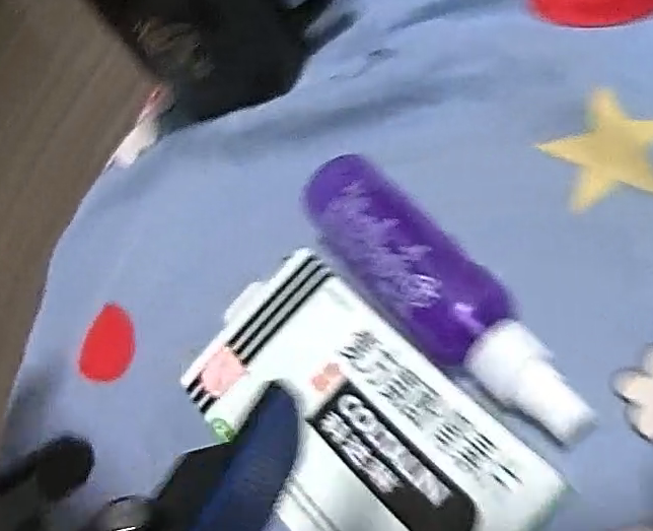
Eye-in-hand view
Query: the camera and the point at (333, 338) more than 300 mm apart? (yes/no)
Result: no
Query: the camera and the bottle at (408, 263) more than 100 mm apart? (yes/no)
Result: yes
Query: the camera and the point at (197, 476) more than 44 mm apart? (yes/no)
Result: yes
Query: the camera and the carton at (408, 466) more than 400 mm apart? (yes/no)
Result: no
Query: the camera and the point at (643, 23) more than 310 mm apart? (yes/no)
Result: no
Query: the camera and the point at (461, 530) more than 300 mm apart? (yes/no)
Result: no
